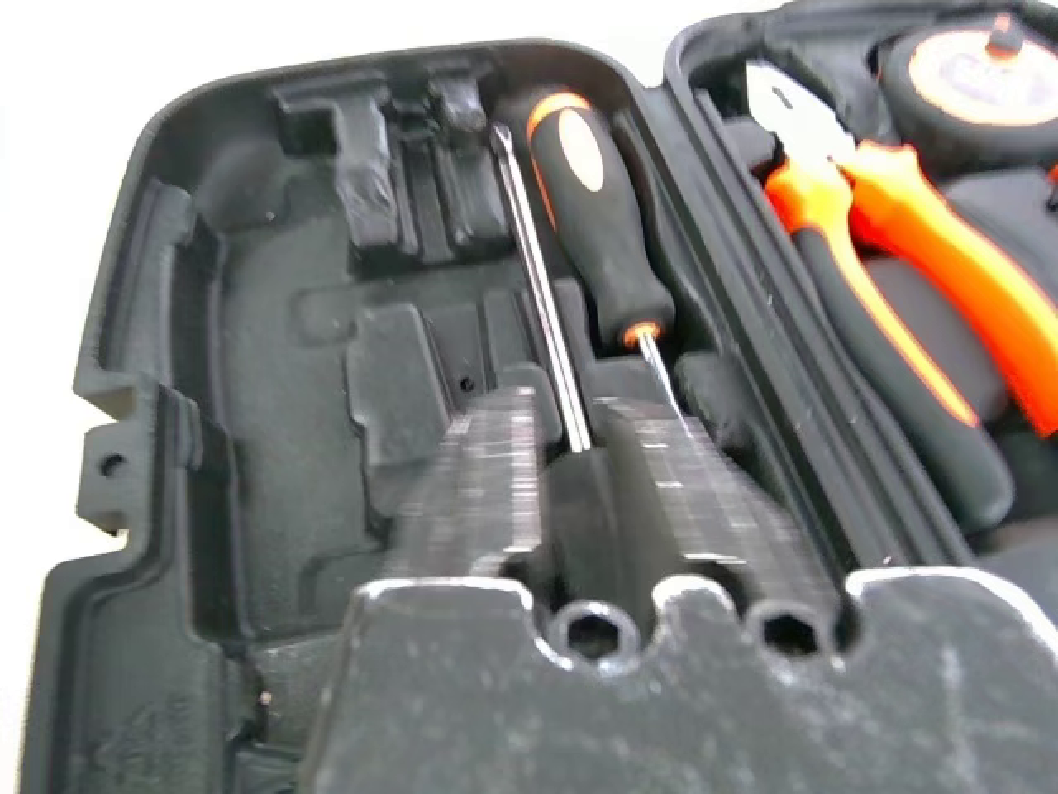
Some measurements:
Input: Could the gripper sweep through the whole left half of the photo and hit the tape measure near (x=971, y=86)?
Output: no
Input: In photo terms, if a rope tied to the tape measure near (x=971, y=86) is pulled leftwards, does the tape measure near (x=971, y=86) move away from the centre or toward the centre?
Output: toward the centre
